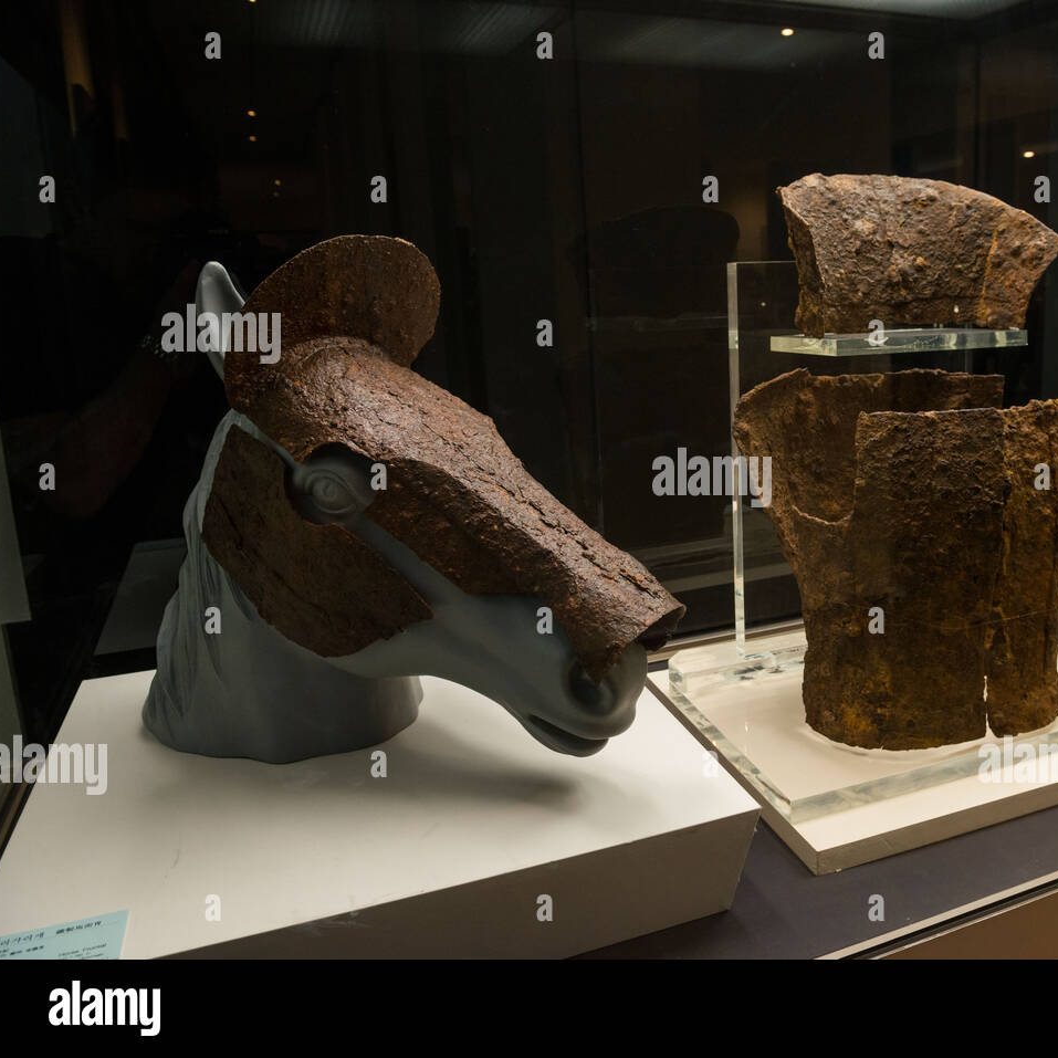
<question>Depth estimate for the transparent display support at pixel (x=854, y=772), please.</question>
<answer>Approx. 5.2 feet.</answer>
<question>Please tell me whether the clear acrylic stand at pixel (x=818, y=355) or the gray horse head sculpture is farther from the camera.</question>
<answer>The clear acrylic stand.</answer>
<question>is the corroded iron fragment at pixel (x=425, y=456) closer than 2 feet to the camera
(Y/N)</question>
<answer>N.</answer>
<question>Camera distance of the point at (x=564, y=132)?</question>
<answer>Approx. 6.3 feet.</answer>
<question>How far from the camera would you say the point at (x=865, y=79) is?</question>
<answer>Approx. 7.0 feet.</answer>
